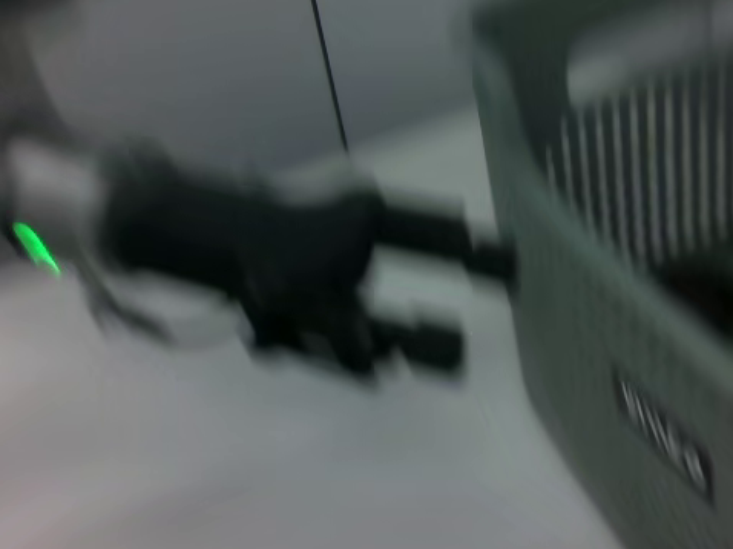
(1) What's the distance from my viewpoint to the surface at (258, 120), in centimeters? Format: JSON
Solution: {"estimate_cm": 80.7}
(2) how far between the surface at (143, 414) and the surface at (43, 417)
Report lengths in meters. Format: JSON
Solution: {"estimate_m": 0.065}
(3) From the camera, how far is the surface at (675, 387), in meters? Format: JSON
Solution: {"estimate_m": 0.294}
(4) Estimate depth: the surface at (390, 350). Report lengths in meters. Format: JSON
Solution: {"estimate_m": 0.386}
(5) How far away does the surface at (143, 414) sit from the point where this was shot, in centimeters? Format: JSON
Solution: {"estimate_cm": 54.1}
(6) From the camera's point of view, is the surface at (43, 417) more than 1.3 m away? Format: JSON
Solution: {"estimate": false}
